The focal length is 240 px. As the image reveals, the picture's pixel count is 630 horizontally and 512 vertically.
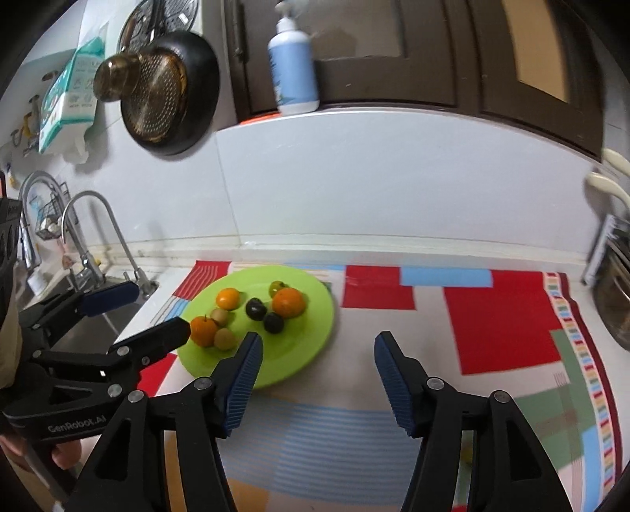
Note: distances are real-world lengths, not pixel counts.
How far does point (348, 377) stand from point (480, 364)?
0.519 ft

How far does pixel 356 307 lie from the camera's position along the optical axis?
32.3cm

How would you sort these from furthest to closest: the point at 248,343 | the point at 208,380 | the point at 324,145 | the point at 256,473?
the point at 324,145, the point at 256,473, the point at 248,343, the point at 208,380

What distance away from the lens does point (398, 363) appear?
0.088 metres

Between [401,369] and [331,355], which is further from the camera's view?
[331,355]

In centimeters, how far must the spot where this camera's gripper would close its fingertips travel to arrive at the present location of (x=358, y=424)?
13.3

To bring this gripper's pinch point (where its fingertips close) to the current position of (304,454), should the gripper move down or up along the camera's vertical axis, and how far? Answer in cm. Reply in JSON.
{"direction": "down", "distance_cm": 13.0}

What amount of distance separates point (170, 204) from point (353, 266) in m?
0.360

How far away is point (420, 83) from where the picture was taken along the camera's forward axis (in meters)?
0.255

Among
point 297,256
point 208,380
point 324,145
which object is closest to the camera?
point 208,380

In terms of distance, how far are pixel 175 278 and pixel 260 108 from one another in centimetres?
35.9

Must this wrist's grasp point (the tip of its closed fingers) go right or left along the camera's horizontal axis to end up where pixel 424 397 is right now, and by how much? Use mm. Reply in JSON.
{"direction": "right", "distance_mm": 35}

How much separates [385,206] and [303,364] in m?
0.234

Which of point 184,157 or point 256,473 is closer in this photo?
point 256,473

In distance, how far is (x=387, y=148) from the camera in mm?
276

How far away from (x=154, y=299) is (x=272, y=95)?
414 mm

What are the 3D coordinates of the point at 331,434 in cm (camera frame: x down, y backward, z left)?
(15.3, -18.9, -1.2)

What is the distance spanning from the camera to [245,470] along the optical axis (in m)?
0.160

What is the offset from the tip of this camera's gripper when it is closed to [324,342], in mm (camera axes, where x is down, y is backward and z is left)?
(42, -130, -5)

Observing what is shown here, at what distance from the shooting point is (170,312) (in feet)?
1.088

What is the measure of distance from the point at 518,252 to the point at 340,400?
36.1 centimetres

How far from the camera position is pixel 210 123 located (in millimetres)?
286

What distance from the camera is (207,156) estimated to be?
0.323m

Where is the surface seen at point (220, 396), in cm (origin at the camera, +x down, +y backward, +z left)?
(4.3, -7.0, 3.3)

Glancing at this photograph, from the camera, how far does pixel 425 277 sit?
0.341 metres

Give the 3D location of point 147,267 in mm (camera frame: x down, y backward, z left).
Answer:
(-9, -478, 411)
